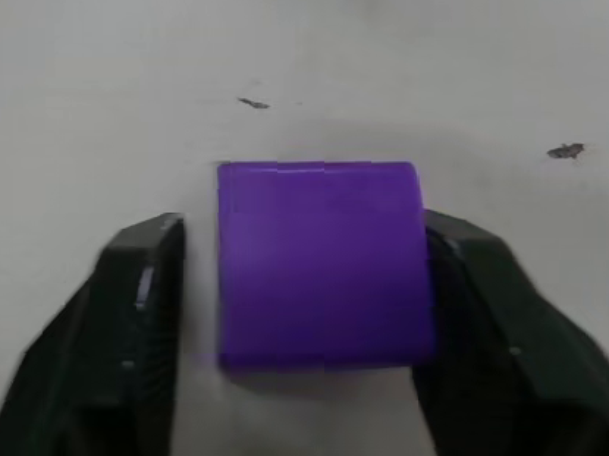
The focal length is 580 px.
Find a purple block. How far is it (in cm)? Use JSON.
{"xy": [320, 264], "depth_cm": 8.1}
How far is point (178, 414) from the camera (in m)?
0.09
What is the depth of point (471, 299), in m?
0.07
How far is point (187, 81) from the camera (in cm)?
11.4
